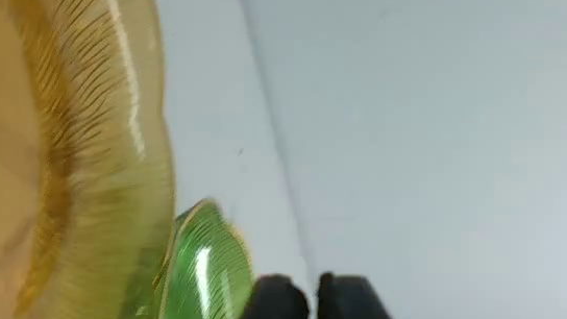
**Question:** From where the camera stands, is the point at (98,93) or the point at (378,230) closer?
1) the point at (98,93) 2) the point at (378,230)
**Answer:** 1)

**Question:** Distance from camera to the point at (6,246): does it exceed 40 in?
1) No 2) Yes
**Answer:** 1)

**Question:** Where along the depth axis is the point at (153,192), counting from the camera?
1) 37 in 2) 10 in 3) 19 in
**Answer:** 3)

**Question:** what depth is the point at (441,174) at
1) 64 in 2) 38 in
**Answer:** 2)

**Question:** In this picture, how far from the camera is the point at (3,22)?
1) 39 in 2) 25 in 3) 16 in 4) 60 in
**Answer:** 3)

